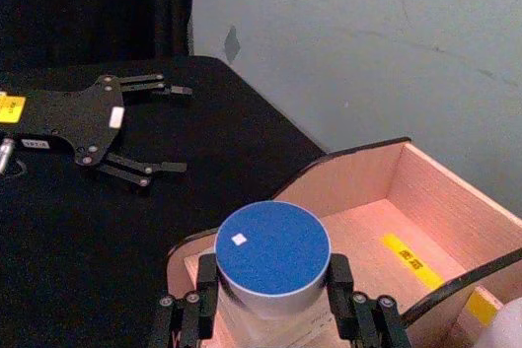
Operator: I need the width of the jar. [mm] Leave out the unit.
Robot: 45
